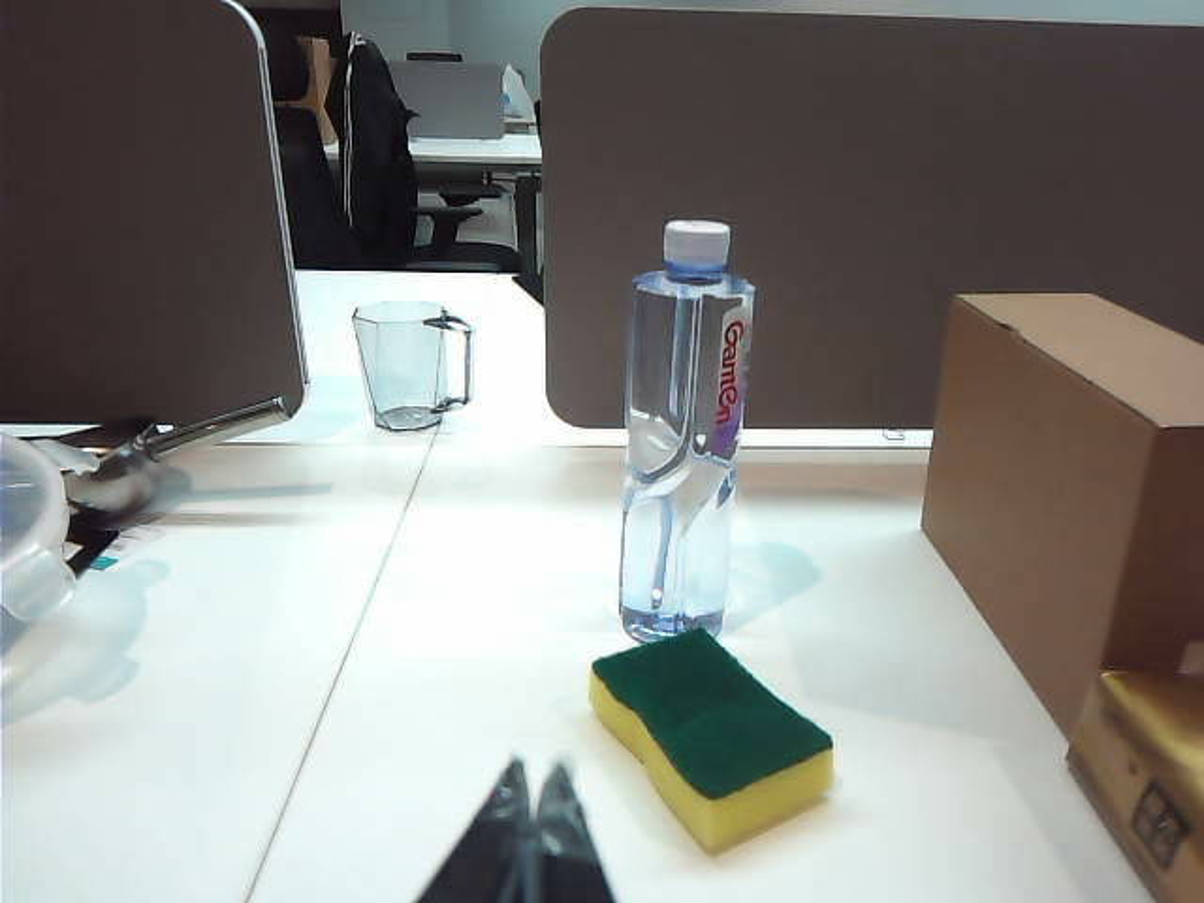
I need the length of the sponge at (734, 760). Answer in millimetres. Tell me briefly.

The true length of the sponge at (734, 760), not its pixel size, is 104 mm.

Let's figure out how wide the sponge at (734, 760) is. Answer in millimetres. Tell me briefly.

The sponge at (734, 760) has a width of 69 mm.

